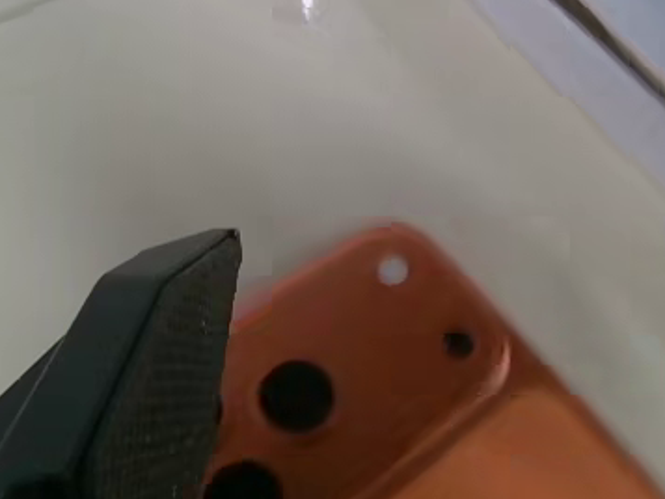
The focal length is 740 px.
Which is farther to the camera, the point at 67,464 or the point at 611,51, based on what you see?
the point at 611,51

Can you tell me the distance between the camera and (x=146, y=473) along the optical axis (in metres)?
0.07

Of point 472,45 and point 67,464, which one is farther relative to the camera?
point 472,45

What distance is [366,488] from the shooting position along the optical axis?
0.13 metres

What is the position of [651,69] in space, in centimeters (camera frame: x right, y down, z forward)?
(7.8, -4.4, 17.2)

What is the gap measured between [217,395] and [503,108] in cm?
12.4

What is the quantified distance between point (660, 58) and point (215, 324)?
134 mm

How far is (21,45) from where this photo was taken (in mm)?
186

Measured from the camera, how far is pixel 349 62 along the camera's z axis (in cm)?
19.4

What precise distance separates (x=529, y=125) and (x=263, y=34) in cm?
7.5

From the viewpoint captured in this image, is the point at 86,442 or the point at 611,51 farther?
the point at 611,51

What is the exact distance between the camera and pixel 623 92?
0.18 meters

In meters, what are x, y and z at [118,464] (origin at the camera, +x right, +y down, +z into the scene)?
(-0.018, 0.018, 0.065)

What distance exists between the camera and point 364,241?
0.15 m

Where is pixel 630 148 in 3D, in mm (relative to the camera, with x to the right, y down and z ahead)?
(77, -26, 185)

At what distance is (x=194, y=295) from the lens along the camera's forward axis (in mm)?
86

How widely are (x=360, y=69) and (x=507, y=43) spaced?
0.144ft

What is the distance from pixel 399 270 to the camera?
0.495ft

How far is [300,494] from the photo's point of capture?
128 millimetres

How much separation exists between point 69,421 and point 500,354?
0.315ft
